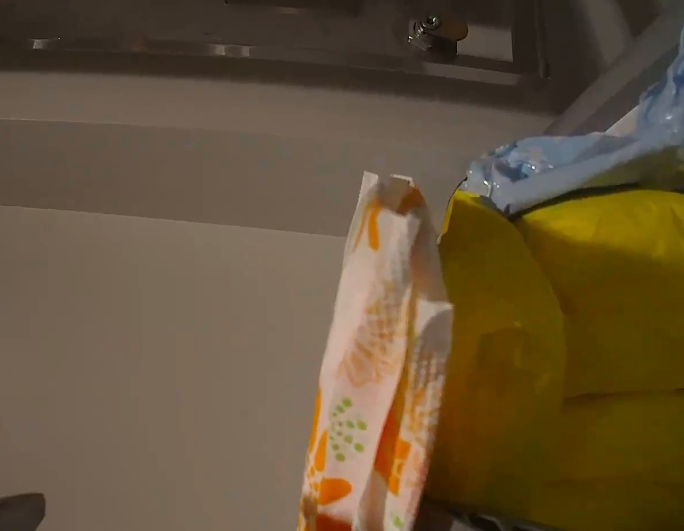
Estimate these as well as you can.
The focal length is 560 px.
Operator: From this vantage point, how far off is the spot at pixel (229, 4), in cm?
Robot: 36.4cm
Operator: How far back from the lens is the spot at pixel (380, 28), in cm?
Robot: 36.5cm
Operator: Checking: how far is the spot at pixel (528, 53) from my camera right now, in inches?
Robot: 14.5in
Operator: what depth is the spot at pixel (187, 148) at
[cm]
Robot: 47.3cm
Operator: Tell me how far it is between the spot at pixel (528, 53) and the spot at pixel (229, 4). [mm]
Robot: 189mm
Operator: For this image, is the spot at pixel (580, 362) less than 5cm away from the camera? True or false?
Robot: false
